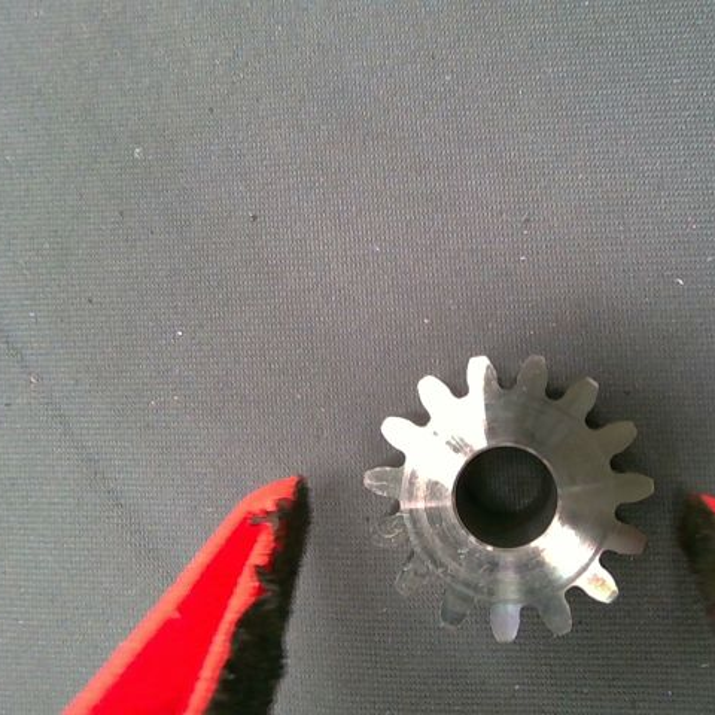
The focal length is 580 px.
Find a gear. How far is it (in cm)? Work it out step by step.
Pixel: (508, 569)
Edges: (468, 370), (555, 633)
Size in the image = sqrt((555 - 468)^2 + (633 - 370)^2) = 277 px
Real size: about 4.2 cm
Distance = focal length * real size / size in the image = 580 * 4.2 / 277 = 8.8 cm
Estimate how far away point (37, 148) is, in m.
0.12
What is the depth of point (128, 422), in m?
0.11
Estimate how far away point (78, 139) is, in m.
0.12
